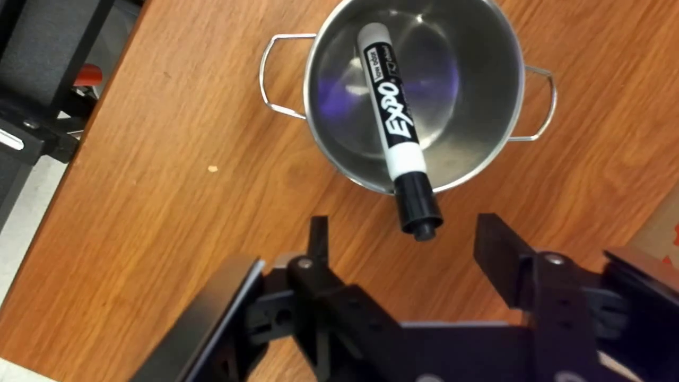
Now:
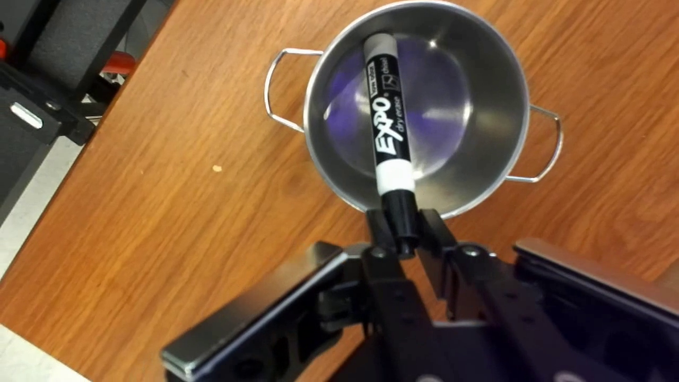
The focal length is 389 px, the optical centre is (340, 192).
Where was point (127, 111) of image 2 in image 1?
[110, 121]
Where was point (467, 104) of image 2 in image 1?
[455, 72]
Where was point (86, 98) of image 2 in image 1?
[61, 114]
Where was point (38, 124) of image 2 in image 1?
[19, 145]
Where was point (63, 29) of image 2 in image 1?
[28, 44]
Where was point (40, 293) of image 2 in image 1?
[43, 321]
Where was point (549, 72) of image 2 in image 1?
[529, 33]
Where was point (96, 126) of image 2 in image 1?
[80, 141]
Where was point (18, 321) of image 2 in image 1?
[23, 354]
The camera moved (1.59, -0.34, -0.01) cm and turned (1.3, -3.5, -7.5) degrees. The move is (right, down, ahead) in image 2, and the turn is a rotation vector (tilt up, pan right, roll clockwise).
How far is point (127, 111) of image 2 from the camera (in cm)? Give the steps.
Match in image 1: (110, 121)
Lens distortion: small
With the camera's turn undone = (110, 121) rotated by (-1.3, 3.5, 7.5) degrees = (152, 105)
Disparity in x = 152 - 127 = 25 px
Pixels from centre = 152 - 340 = -188 px
Depth = (focal length * move right - pixels from centre * move ahead) / disparity = (389 * 1.59 - (-188) * (-0.01)) / 25 = (618.51 - 1.88) / 25 = 616.63 / 25 = 24.7 cm
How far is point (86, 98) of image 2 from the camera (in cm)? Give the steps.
Match in image 1: (61, 114)
Lens distortion: small
With the camera's turn undone = (61, 114) rotated by (-1.3, 3.5, 7.5) degrees = (108, 93)
Disparity in x = 108 - 86 = 22 px
Pixels from centre = 108 - 340 = -232 px
Depth = (focal length * move right - pixels from centre * move ahead) / disparity = (389 * 1.59 - (-232) * (-0.01)) / 22 = (618.51 - 2.32) / 22 = 616.19 / 22 = 28.0 cm
